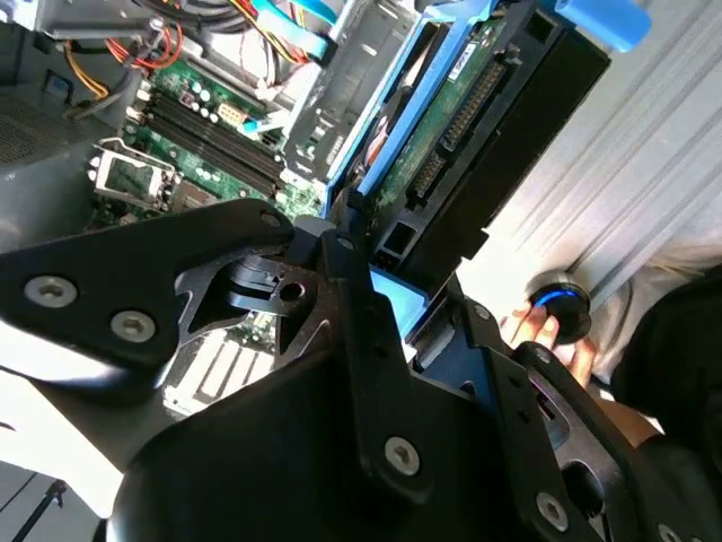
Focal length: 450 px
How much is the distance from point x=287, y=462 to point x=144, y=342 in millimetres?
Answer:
About 28 mm.
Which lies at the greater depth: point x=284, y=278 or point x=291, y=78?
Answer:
Point x=291, y=78.
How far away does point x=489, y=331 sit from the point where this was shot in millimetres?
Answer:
About 120 mm.
